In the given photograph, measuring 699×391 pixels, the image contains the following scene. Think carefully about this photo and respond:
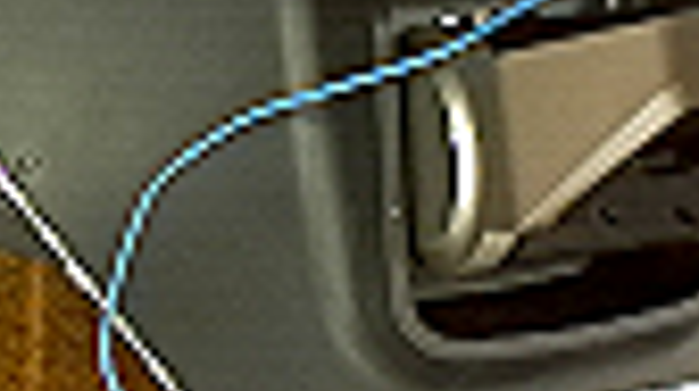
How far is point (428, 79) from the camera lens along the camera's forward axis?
34.9 centimetres

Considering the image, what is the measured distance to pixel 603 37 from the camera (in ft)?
0.923

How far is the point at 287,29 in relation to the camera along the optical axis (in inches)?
15.74

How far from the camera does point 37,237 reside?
0.375 m

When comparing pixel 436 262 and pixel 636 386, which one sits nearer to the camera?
pixel 436 262

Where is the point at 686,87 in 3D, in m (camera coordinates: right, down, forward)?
(0.110, -0.036, 0.264)

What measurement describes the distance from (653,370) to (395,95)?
254 mm

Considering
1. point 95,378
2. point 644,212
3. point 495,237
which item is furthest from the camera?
point 95,378

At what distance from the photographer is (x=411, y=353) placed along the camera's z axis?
434 mm

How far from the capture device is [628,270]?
488 mm

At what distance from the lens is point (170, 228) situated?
386 millimetres

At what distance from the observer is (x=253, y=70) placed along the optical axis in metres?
0.396

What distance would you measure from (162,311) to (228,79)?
0.127 m

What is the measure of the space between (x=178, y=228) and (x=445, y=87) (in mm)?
153

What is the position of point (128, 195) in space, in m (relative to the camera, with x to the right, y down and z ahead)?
(-0.114, 0.000, 0.379)

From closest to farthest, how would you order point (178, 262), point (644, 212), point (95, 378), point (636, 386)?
point (644, 212)
point (178, 262)
point (636, 386)
point (95, 378)

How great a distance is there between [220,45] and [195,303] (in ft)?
0.450

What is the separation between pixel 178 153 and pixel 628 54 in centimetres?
21.7

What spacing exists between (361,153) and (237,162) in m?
0.065

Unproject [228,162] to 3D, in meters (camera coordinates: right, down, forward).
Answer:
(-0.064, -0.017, 0.392)

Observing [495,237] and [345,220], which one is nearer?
[495,237]

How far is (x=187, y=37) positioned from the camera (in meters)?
0.386
